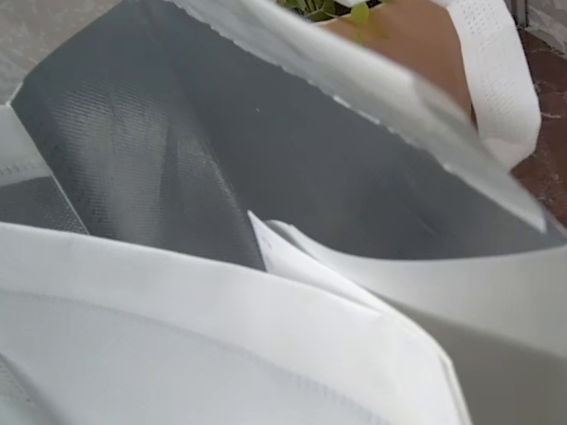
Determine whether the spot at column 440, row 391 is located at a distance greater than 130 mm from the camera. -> No.
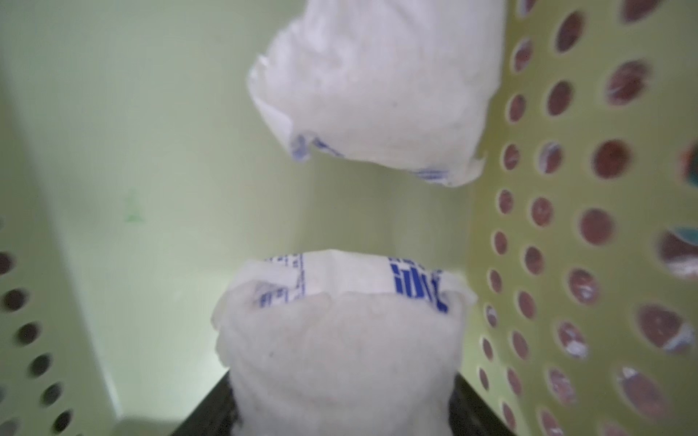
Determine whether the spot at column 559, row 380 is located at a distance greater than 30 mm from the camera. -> Yes.
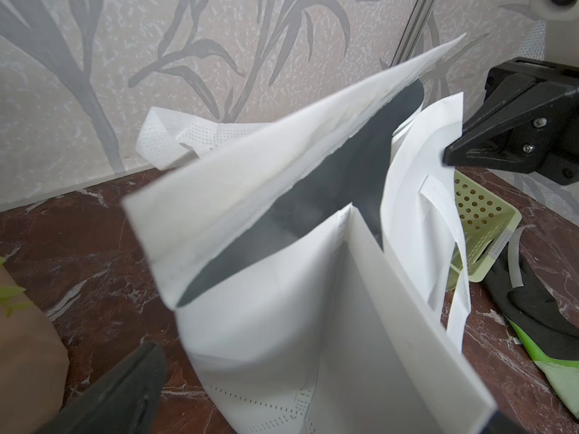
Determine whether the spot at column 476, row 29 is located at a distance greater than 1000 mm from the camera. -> No.
